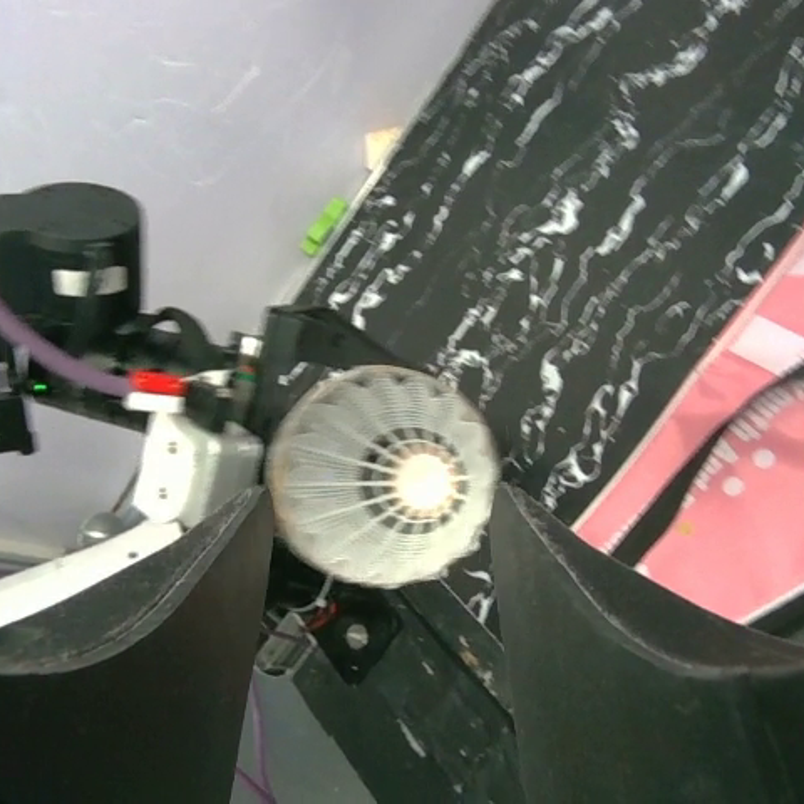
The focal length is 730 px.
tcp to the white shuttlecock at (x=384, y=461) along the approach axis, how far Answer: 4.8 centimetres along the approach axis.
